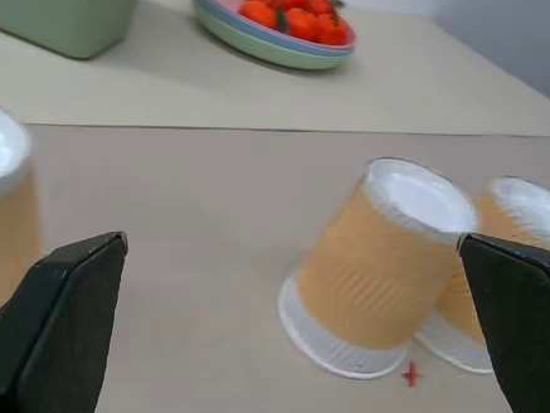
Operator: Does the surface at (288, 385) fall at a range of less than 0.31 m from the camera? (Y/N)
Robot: Y
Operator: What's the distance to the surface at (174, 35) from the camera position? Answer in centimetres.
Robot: Depth: 50.8 cm.
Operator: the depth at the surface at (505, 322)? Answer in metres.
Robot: 0.087 m or so.
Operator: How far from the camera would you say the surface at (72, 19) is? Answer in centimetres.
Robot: Its depth is about 37.6 cm.
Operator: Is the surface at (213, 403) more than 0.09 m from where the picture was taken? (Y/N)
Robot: Y
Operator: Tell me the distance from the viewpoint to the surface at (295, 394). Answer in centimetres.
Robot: I'd estimate 21.8 cm.
